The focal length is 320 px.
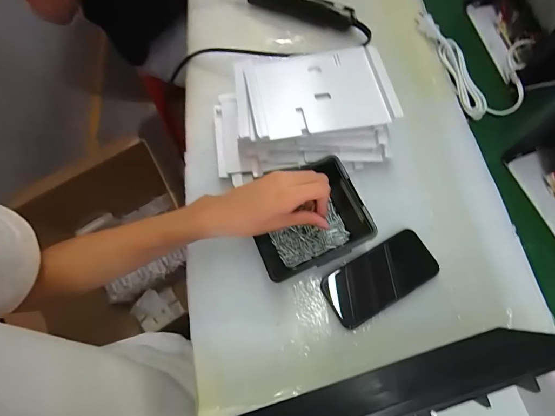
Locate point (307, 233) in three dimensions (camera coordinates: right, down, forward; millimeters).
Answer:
(43, 35, 429)

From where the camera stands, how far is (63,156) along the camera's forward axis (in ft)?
5.34

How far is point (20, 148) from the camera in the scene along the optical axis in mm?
1576

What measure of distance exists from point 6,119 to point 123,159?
1066 millimetres

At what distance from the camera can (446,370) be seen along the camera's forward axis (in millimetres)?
307

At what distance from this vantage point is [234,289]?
428 mm

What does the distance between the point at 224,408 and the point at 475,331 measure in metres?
0.31

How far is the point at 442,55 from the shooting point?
531 millimetres

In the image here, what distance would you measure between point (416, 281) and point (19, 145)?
6.053 feet

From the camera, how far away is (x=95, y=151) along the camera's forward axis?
1606 mm

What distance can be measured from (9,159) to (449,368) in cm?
195.2

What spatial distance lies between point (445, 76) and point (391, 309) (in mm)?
408

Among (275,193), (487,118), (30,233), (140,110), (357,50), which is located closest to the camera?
(275,193)

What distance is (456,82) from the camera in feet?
1.70

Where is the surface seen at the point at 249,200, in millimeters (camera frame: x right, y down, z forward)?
(-29, -8, 344)

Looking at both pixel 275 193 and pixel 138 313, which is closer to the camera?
pixel 275 193

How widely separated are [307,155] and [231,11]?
1.142ft

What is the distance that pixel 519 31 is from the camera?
52.6cm

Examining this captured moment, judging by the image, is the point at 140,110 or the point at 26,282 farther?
the point at 140,110

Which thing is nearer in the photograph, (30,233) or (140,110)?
(30,233)

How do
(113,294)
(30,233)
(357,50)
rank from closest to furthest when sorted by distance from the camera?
(30,233) → (357,50) → (113,294)

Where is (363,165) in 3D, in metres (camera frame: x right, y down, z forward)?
(0.127, -0.063, 0.453)

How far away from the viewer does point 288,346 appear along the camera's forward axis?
392mm
